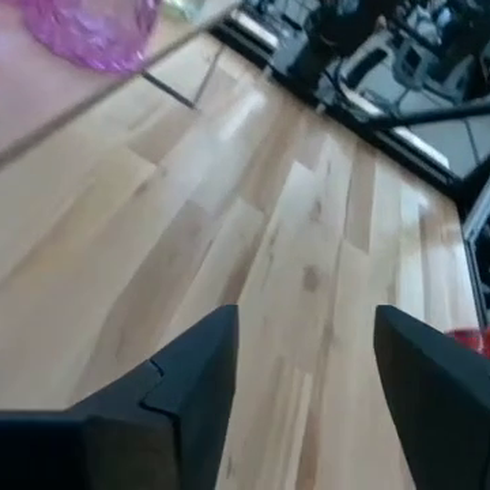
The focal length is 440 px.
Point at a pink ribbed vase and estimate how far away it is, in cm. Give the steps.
Position in the image: (95, 31)
Edges: (34, 36), (149, 36)
Apparent size = 149 - 34 = 115 px
Real size ≈ 6.1 cm
Depth = focal length · real size / apparent size = 440 · 6.1 / 115 = 23.3 cm
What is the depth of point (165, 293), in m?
0.358
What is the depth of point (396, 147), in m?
0.786
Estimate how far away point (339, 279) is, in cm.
48.9
